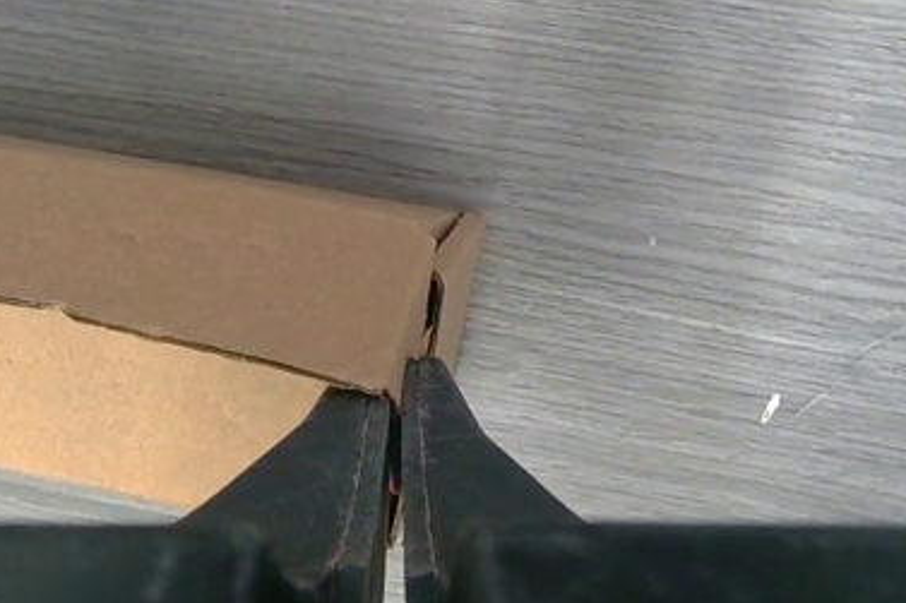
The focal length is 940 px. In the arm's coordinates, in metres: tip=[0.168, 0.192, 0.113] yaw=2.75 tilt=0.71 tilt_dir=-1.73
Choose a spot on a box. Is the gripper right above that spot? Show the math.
Box: at (42, 311)
Spot straight below the gripper: (469, 268)
Gap right in the picture ≈ -0.049 m
Gap up in the picture ≈ 0.012 m (measured parallel to the ground, though from here the point appears below the landing spot)
Picture right, in the arm's axes = (cos(yaw), sin(yaw)) = (cos(2.75), sin(2.75)) = (-0.924, 0.382)
Picture up, in the arm's axes = (-sin(yaw), cos(yaw)) = (-0.382, -0.924)
Move = gap right * picture right + gap up * picture up = -0.049 * (-0.924, 0.382) + 0.012 * (-0.382, -0.924) = (0.041, -0.030) m
Goal = tip + move = (0.168, 0.192) + (0.041, -0.030) = (0.209, 0.162) m
Length of the move = sqrt(0.041^2 + (-0.030)^2) = 0.051 m
Lined up (within 0.02 m)? 0.051 >= 0.02, so no
